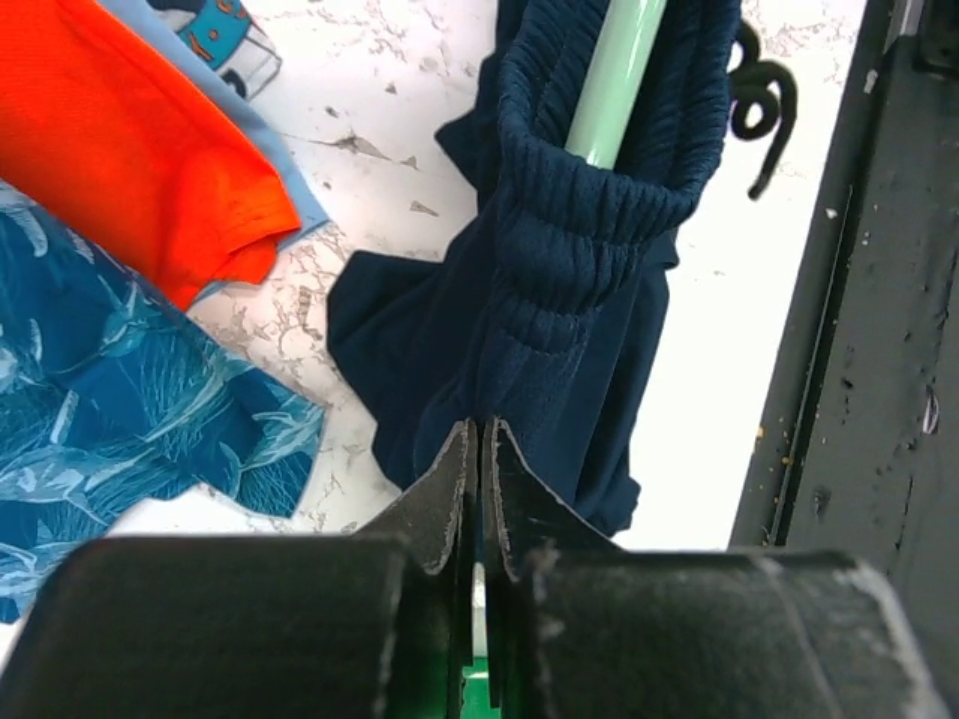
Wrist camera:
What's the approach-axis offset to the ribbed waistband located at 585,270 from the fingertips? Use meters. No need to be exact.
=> Around 0.05 m
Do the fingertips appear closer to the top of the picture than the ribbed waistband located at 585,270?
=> Nope
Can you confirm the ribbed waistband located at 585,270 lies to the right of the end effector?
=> Yep
